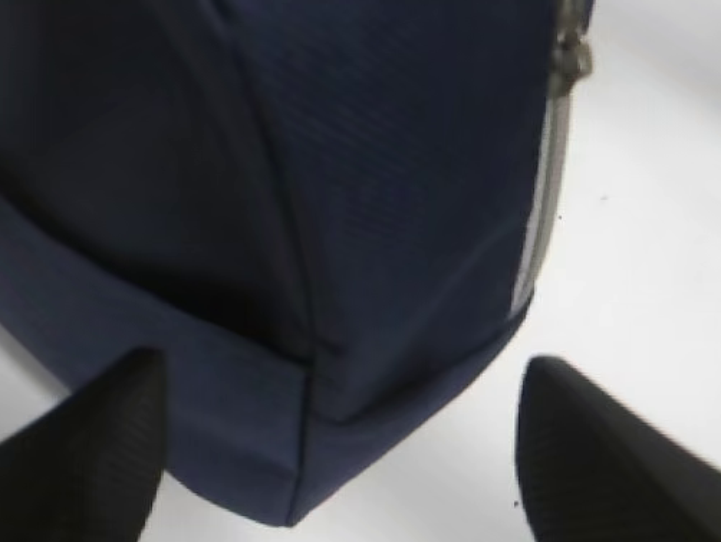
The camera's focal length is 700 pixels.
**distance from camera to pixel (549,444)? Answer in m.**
About 0.102 m

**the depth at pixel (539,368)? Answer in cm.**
About 11.4 cm

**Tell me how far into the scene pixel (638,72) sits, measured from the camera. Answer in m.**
About 0.384 m

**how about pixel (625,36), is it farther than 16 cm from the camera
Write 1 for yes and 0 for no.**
1

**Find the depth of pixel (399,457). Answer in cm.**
About 26.5 cm

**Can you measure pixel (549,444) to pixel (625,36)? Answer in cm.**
About 34.9 cm

